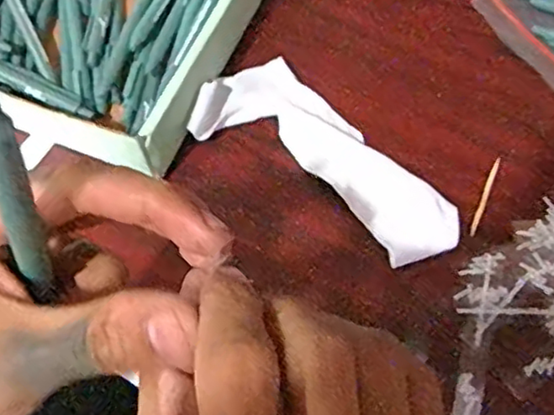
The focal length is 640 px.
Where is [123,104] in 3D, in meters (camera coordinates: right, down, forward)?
(-0.101, -0.068, 0.421)

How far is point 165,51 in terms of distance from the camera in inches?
17.03

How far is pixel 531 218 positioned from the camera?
1.314 ft

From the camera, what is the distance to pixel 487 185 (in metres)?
0.411

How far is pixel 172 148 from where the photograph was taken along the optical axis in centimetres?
40.8

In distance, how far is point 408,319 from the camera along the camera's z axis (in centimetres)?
37.8

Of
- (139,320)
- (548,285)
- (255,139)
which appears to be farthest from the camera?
(255,139)

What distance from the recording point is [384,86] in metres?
0.446

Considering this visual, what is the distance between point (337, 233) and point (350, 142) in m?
0.063

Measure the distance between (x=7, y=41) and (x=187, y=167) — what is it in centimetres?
16.1

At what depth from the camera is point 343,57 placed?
17.72 inches

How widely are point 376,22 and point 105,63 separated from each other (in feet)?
0.629

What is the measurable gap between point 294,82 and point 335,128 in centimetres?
4.3

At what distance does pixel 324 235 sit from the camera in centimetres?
39.3

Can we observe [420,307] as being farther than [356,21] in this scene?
No

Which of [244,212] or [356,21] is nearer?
[244,212]

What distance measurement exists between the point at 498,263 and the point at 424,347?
0.228 ft

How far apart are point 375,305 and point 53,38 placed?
28.5 centimetres

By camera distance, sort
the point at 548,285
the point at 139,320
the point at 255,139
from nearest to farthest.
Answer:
the point at 139,320
the point at 548,285
the point at 255,139

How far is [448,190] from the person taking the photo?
0.413 m

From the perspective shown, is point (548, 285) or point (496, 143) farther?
point (496, 143)

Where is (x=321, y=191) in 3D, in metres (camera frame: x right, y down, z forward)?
(0.028, -0.010, 0.405)

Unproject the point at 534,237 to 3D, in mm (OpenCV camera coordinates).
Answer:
(157, 18, 395)
